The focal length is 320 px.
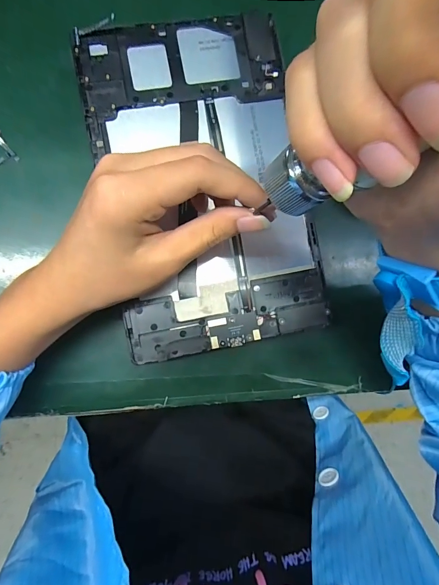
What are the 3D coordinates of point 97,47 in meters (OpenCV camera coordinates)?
(-0.087, -0.174, 0.229)

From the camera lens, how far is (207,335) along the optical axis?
9.13 inches

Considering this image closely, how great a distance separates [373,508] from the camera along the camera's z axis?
0.246 m

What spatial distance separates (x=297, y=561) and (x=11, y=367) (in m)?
0.244

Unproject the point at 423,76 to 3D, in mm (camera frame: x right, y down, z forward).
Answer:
(46, -48, 72)

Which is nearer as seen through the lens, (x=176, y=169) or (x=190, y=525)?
(x=176, y=169)

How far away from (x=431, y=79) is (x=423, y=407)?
226 millimetres

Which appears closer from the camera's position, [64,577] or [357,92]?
[357,92]

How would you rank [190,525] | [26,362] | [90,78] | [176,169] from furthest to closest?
[190,525]
[90,78]
[26,362]
[176,169]

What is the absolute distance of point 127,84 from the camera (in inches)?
9.13

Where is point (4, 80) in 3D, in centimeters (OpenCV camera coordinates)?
(-16.8, -16.5, 25.2)

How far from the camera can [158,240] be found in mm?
170

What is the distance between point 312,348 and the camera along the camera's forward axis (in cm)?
26.3

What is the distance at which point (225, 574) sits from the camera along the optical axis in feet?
0.772

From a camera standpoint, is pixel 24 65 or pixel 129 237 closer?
pixel 129 237

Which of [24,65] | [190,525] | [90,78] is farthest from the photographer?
[190,525]

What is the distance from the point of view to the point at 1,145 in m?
0.244

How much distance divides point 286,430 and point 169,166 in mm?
329

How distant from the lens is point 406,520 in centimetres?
23.5

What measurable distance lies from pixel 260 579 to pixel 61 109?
38.2cm

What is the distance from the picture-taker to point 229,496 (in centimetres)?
30.7

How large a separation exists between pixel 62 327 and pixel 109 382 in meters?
0.077
